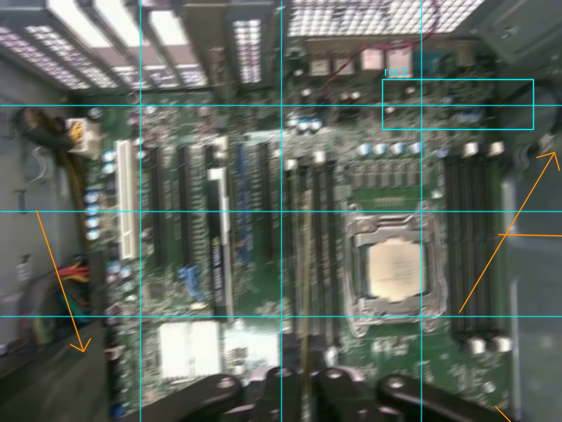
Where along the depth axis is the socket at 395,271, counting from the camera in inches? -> Approximately 10.4 inches.
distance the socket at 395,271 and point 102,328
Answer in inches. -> Approximately 8.5 inches.
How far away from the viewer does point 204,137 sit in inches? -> Approximately 10.4 inches.
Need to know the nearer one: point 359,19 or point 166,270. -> Point 359,19.
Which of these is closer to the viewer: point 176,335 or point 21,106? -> Point 21,106.
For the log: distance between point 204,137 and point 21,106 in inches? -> Approximately 4.5 inches.
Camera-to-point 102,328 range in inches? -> Approximately 9.4 inches.
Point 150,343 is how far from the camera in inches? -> Approximately 10.4 inches.
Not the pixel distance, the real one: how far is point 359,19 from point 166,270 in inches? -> Approximately 8.6 inches.
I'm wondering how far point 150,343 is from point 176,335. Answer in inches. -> Approximately 1.1 inches.
